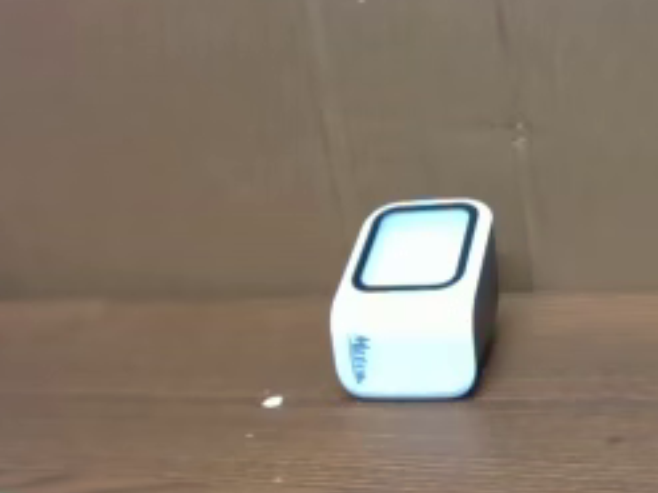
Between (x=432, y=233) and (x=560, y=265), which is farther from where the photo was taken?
(x=560, y=265)

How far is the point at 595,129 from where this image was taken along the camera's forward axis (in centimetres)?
58.8

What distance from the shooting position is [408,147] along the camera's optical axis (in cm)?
65.5

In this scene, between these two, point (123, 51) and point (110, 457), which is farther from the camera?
point (123, 51)

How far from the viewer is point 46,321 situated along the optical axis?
0.795m

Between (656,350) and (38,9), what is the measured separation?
552mm

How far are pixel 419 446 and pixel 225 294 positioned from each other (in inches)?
13.44

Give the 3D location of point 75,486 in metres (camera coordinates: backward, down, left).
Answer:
(-0.517, 0.139, 0.143)

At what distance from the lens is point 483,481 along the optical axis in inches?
17.00

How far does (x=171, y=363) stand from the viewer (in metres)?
0.653

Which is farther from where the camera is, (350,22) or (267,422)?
(350,22)

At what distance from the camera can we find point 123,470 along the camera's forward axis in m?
0.522

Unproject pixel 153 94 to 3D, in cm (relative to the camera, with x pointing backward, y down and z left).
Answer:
(-73.7, -11.9, 13.5)

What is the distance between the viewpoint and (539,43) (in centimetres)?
58.5

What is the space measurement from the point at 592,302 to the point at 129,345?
36.1 cm

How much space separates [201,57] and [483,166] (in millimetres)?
236

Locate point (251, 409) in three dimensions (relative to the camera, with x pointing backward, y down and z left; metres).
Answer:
(-0.561, 0.104, 0.047)

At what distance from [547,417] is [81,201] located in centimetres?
49.5

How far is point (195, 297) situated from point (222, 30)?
0.771ft

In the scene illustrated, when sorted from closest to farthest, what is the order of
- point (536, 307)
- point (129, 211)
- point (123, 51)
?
point (536, 307), point (123, 51), point (129, 211)

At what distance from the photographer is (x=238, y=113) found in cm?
70.9

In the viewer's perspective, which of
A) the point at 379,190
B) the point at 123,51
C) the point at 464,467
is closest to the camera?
the point at 464,467

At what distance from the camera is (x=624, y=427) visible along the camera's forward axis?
448 millimetres
